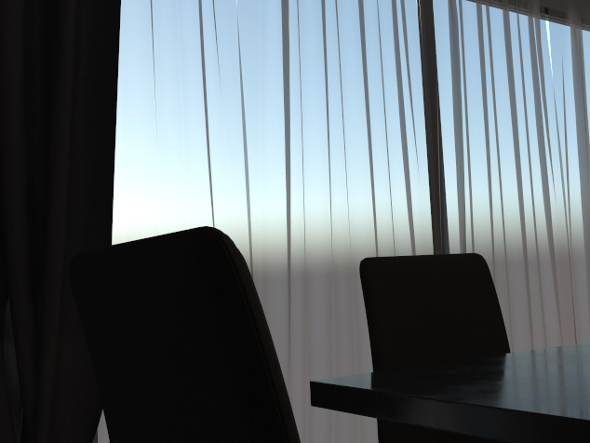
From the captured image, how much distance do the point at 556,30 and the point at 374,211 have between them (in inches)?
76.5

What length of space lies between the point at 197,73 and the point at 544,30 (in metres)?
2.42

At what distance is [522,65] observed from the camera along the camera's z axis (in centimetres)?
459

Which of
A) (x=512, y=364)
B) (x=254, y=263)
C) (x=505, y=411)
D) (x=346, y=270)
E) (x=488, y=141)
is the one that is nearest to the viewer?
(x=505, y=411)

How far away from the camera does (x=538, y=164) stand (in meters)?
4.60

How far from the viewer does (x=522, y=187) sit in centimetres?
446

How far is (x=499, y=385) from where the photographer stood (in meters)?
1.13

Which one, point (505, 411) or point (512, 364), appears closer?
point (505, 411)

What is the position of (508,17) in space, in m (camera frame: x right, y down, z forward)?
(1.21, -1.16, 4.53)

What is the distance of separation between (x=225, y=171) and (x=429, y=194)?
3.88ft

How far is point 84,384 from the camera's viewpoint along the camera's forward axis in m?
2.88

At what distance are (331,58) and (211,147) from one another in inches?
31.3

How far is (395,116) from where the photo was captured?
3983 millimetres

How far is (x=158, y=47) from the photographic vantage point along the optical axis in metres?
3.34

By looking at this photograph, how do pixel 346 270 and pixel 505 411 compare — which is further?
pixel 346 270

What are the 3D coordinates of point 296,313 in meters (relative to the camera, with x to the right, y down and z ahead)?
(0.01, 0.40, 3.57)

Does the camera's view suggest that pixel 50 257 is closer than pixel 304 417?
Yes

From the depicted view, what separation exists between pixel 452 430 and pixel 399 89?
311cm

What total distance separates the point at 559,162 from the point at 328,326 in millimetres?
1977

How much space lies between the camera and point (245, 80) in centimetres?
351

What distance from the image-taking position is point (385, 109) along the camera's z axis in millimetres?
4007

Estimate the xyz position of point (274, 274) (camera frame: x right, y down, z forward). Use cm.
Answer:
(-9, 22, 351)

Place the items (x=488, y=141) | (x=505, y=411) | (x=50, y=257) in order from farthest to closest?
1. (x=488, y=141)
2. (x=50, y=257)
3. (x=505, y=411)
